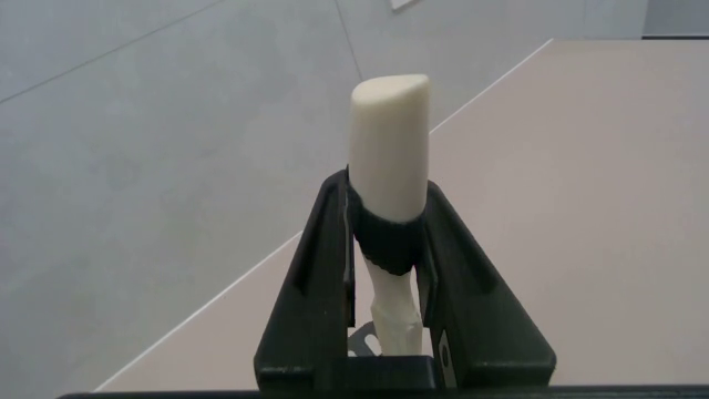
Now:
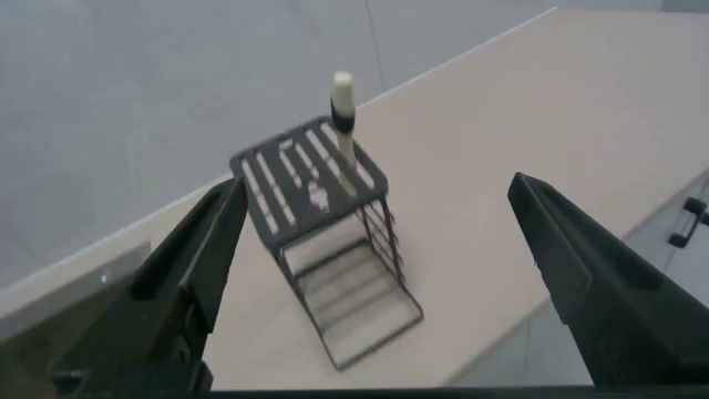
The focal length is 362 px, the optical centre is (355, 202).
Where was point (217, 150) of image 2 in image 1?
[194, 273]
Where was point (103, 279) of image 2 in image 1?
out of view
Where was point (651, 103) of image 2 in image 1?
[695, 155]
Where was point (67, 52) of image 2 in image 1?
out of view
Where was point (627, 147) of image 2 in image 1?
[694, 223]
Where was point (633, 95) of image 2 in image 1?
[668, 146]
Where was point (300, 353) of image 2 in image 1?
out of view
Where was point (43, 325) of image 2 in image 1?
out of view
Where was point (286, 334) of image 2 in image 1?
out of view
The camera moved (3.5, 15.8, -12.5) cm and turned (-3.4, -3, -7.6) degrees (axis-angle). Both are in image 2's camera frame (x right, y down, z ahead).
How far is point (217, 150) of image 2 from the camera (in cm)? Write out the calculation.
Same point in image 1: (194, 273)
Lens distortion: small
With the camera's turn undone = (194, 273) rotated by (3.4, 3, 7.6) degrees = (211, 230)
Parallax in y = 230 - 150 = 80 px
Pixels from centre = 230 - 202 = 28 px
Depth = (focal length × move down - pixels from centre × move ahead) / parallax = (362 × 15.8 - 28 × (-12.5)) / 80 = (5719.6 - (-350)) / 80 = 6069.6 / 80 = 75.9 cm
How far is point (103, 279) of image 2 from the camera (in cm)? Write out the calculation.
Same point in image 1: out of view, so can't triangulate
Depth by eye ≈ 60.9 cm
